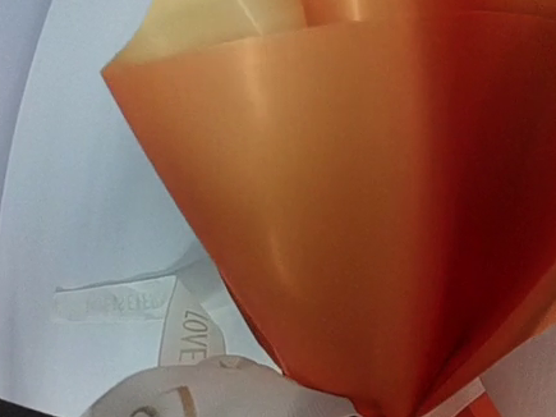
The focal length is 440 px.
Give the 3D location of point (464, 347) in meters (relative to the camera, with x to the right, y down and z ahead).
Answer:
(0.041, 0.031, 0.088)

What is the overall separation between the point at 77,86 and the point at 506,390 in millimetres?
390

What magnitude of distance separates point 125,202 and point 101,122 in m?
0.083

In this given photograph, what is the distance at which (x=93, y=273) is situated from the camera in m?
0.293

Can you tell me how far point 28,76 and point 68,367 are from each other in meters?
0.367

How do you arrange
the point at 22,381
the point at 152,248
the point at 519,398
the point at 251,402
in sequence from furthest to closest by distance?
the point at 22,381
the point at 152,248
the point at 519,398
the point at 251,402

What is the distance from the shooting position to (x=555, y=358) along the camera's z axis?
0.119 meters

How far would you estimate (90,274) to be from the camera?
0.968 feet

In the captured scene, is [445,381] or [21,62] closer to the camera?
[445,381]

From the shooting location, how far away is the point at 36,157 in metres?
0.399

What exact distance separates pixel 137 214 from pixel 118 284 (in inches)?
1.89

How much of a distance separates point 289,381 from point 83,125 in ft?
1.031

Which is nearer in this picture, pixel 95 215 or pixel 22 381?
pixel 95 215

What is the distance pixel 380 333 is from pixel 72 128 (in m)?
0.347

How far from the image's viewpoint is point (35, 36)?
49.5 cm

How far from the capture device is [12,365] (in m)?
0.389

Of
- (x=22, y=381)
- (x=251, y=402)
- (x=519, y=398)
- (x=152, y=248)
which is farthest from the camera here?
(x=22, y=381)

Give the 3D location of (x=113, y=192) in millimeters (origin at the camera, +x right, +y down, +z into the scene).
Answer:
(-113, -10, 289)

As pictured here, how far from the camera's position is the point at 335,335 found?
0.284ft

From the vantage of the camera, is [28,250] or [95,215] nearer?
[95,215]

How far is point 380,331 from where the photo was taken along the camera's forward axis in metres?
0.085

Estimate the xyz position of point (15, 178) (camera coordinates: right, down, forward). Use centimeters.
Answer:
(-29.3, -3.1, 43.4)

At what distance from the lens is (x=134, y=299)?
0.257m
